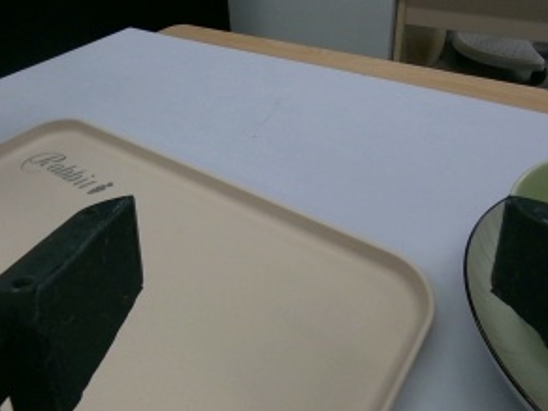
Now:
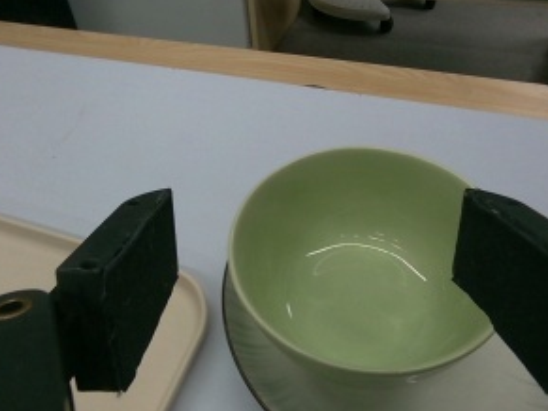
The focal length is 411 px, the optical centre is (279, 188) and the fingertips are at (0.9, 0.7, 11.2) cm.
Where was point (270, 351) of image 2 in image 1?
[524, 358]
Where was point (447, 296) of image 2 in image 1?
out of view
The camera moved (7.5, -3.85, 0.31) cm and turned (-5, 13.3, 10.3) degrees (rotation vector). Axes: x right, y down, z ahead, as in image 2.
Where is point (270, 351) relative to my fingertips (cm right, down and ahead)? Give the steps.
Match in image 1: (524, 358)
Lens distortion: small
Without the rotation = (524, 358) rotated by (5, -13.3, -10.3) degrees = (424, 270)
Disparity in x = 424 - 270 = 154 px
Pixels from centre = 424 - 279 = 145 px
Depth = (focal length * move right - pixels from centre * move ahead) / disparity = (411 * 7.5 - 145 * 0.31) / 154 = (3082.5 - 44.95) / 154 = 3037.55 / 154 = 19.7 cm
Right of the camera = (x - centre x) * depth / focal length = (270 - 279) * 19.7 / 411 = -0.4 cm
Down from the camera = (y - centre y) * depth / focal length = (351 - 188) * 19.7 / 411 = 7.8 cm
Offset = (right, down, depth) - fingertips = (-0.4, 7.8, 19.7) - (0.9, 0.7, 11.2) = (-1.3, 7.1, 8.5) cm
If I closed now, would that point be between the fingertips? no
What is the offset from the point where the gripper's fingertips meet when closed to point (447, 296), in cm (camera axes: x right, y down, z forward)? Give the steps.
Match in image 1: out of view, so can't triangulate
Depth ≈ 20.7 cm
Right of the camera = (x - centre x) * depth / focal length = (447 - 279) * 20.7 / 411 = 8.5 cm
Down from the camera = (y - centre y) * depth / focal length = (296 - 188) * 20.7 / 411 = 5.4 cm
Offset = (right, down, depth) - fingertips = (8.5, 5.4, 20.7) - (0.9, 0.7, 11.2) = (7.6, 4.7, 9.5) cm
If I closed now, would that point be between the fingertips? no
